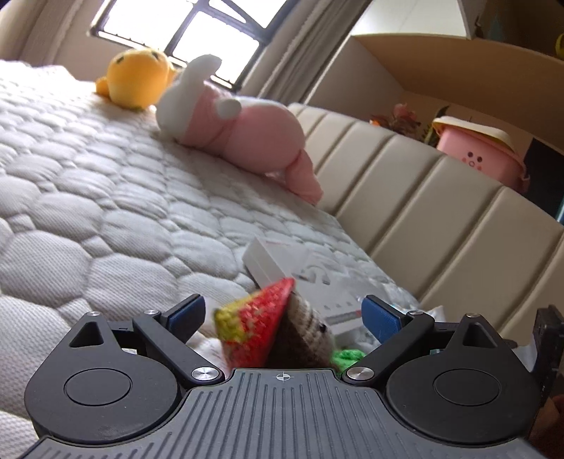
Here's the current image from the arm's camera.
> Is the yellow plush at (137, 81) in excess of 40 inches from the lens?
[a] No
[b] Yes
a
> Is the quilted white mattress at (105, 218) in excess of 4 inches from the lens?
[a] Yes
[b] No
a
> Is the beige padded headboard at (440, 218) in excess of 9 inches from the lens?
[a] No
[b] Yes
b
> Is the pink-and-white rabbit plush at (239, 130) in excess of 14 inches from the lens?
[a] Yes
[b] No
a
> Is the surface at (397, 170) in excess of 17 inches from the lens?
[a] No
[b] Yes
b
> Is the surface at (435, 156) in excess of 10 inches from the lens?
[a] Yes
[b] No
a
